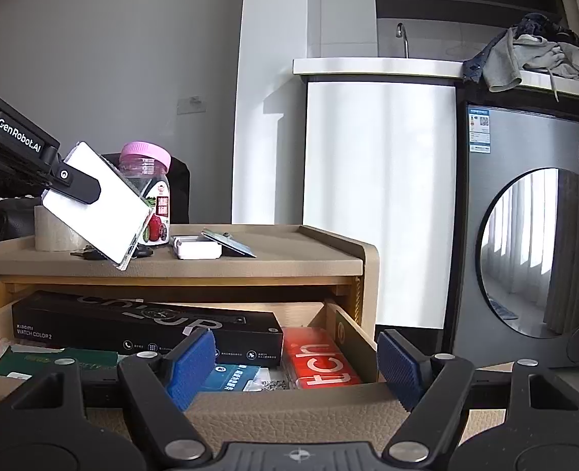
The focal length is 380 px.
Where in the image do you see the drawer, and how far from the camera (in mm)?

295,419, 120 millimeters

